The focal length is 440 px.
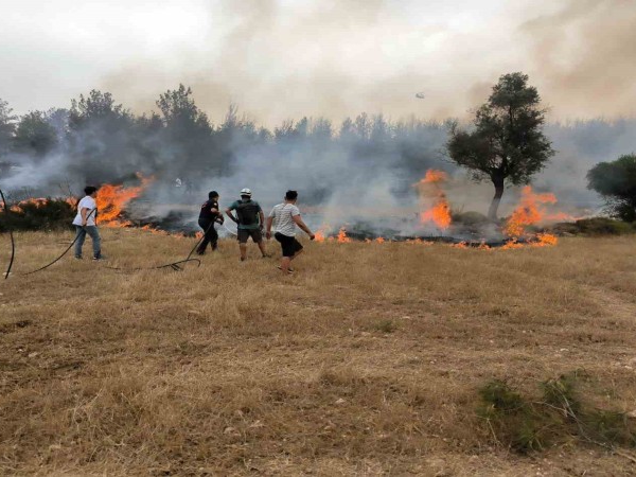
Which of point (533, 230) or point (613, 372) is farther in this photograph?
point (533, 230)

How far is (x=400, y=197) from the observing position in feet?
93.9

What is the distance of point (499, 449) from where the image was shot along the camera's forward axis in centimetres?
319

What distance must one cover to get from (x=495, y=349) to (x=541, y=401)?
4.77ft

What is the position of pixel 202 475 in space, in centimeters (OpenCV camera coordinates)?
(-73, 150, 278)

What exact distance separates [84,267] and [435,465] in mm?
8165

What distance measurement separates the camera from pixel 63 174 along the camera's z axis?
2780cm

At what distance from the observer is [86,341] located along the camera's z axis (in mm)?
4858

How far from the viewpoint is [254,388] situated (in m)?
3.81

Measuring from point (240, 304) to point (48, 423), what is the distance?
3.17 metres

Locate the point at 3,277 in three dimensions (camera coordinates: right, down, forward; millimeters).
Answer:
(-5667, 698, 7782)

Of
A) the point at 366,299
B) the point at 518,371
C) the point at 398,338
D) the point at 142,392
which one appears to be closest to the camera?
the point at 142,392

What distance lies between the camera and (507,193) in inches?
1265

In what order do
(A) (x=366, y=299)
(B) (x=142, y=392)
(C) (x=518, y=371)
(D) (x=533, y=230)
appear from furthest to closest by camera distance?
(D) (x=533, y=230) → (A) (x=366, y=299) → (C) (x=518, y=371) → (B) (x=142, y=392)

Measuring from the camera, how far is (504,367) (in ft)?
15.1

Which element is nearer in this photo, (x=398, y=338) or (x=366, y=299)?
(x=398, y=338)

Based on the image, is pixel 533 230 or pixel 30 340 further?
pixel 533 230

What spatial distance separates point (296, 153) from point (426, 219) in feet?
45.6

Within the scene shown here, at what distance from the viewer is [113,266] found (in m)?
9.13

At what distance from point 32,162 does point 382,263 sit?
28595 millimetres

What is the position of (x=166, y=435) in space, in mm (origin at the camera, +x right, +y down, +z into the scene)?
(-1071, 1392, 3100)

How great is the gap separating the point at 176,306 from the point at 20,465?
3.39 metres

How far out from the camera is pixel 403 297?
7.29 m
